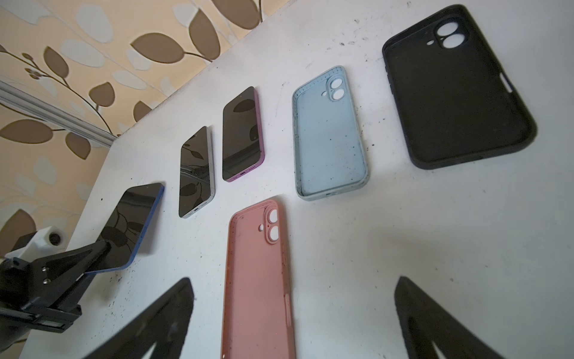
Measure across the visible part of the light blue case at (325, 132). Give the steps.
Physical size ≈ 7.5 cm
Edge pixels: (294, 140), (357, 125)
Size in the image = √((357 - 294)² + (140 - 125)²) = 65 px
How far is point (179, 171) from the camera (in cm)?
37.2
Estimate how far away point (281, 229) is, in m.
0.206
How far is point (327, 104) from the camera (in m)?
0.242
